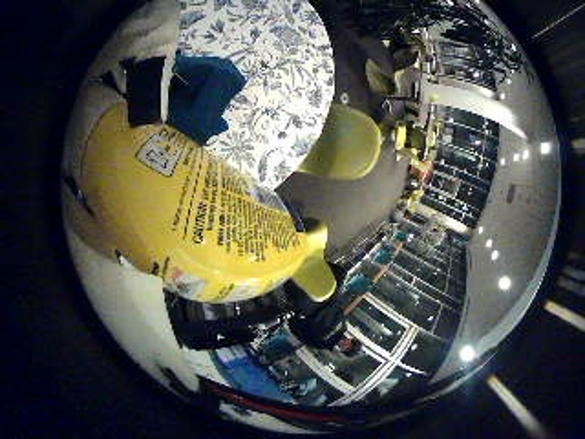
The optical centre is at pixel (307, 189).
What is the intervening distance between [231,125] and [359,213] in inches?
105.64

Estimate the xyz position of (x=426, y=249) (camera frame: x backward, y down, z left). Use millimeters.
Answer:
(-3221, 2086, -3585)

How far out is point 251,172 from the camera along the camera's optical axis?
0.418 meters

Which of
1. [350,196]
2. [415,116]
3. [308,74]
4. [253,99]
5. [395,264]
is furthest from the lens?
[395,264]

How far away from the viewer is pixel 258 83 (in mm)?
335

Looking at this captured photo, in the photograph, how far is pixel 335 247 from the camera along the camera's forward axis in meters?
2.497

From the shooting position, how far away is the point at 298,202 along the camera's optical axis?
1634 mm

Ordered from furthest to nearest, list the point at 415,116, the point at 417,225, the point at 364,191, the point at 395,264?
the point at 417,225 > the point at 395,264 > the point at 415,116 > the point at 364,191

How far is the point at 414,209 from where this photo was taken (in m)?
4.298

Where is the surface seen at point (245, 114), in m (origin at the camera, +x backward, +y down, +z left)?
(-0.349, -0.198, 0.191)

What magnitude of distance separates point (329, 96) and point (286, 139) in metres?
0.265

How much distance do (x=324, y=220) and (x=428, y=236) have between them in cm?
404.0

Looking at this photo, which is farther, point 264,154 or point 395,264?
point 395,264

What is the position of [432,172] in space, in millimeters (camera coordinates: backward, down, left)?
(-4368, -400, -4781)

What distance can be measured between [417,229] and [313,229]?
438.3 centimetres

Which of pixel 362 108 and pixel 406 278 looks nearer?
pixel 362 108

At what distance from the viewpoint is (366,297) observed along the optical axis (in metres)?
2.729

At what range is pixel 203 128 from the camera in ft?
0.738

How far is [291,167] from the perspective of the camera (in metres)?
0.508

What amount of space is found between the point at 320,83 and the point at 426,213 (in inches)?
216.95

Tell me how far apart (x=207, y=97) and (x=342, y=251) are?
10.382ft

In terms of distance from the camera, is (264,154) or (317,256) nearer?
(264,154)

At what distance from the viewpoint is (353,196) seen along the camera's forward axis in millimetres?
2320
